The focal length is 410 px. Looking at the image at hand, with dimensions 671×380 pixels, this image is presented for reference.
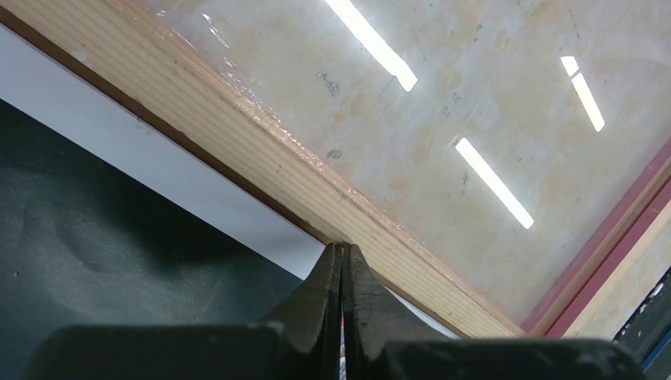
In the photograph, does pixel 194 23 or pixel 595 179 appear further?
pixel 595 179

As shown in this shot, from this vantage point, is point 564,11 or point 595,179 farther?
point 595,179

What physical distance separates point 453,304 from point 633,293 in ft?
0.677

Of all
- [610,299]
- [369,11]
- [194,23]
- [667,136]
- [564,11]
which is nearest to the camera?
[194,23]

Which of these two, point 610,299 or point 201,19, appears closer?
point 201,19

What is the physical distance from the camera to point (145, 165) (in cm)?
11.9

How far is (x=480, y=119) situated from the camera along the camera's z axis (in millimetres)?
181

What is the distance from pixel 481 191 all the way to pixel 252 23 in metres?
0.128

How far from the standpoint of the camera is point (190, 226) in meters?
0.135

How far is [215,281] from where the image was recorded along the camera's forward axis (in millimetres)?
146

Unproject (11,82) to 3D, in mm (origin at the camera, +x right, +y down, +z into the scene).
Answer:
(-79, -26, 102)

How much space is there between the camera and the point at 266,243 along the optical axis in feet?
0.464

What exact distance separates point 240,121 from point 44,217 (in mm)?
62

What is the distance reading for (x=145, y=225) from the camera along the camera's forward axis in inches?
5.09

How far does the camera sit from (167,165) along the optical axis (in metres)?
0.121

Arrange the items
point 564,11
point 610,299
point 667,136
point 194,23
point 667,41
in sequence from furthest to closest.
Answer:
point 610,299, point 667,136, point 667,41, point 564,11, point 194,23

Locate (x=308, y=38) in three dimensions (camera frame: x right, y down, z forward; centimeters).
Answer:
(-0.9, -5.0, 13.8)

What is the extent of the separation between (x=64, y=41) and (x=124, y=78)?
0.050 ft

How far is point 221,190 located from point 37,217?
0.167ft

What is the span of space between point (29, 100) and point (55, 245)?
4.2 centimetres

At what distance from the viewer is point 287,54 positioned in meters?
0.137

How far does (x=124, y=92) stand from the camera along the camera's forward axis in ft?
0.363

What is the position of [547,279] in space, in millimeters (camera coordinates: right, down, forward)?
(127, 53, 243)
